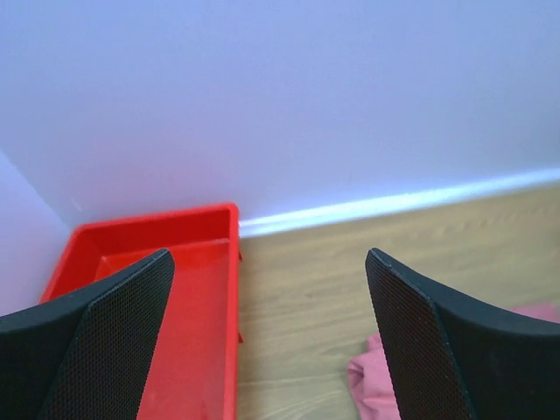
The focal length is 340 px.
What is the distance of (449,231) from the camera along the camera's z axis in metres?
0.578

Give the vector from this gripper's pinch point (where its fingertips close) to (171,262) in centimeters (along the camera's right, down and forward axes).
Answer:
(-4.2, 0.2, 0.2)

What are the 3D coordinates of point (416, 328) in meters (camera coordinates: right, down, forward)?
(0.038, 0.032, 0.095)

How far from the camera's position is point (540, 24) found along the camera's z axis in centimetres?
44.7

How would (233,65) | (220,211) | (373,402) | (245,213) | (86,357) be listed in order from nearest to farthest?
(86,357) < (373,402) < (233,65) < (220,211) < (245,213)

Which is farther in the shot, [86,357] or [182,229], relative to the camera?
[182,229]

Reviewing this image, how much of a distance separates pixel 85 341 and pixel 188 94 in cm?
44.2

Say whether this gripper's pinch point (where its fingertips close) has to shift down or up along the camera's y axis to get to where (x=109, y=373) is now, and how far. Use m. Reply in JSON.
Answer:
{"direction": "down", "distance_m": 0.026}

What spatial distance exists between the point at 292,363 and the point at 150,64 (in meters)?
0.436

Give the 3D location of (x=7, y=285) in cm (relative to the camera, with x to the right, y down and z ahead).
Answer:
(-38.3, 10.0, 47.2)

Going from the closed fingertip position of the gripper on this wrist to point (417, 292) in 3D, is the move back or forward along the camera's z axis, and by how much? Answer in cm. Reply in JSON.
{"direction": "back", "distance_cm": 5.4}

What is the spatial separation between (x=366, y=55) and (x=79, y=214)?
546mm

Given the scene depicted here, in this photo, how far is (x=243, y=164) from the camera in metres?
0.565

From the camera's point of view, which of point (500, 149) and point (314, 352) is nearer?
point (314, 352)

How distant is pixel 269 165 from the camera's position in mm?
571

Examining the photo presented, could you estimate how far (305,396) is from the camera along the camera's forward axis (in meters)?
0.432

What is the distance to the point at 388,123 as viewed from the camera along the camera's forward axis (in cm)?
53.3

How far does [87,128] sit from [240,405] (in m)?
0.438

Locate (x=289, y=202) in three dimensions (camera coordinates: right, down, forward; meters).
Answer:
(0.013, -0.021, 0.634)

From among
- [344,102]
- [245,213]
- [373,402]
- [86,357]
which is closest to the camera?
[86,357]

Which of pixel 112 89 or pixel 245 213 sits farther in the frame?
pixel 245 213

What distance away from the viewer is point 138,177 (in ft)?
1.852

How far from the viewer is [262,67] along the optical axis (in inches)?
17.86

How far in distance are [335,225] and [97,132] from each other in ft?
1.355

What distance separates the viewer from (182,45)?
42.4 cm

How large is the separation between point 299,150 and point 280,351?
306 mm

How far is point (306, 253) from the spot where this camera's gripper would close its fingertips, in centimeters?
44.4
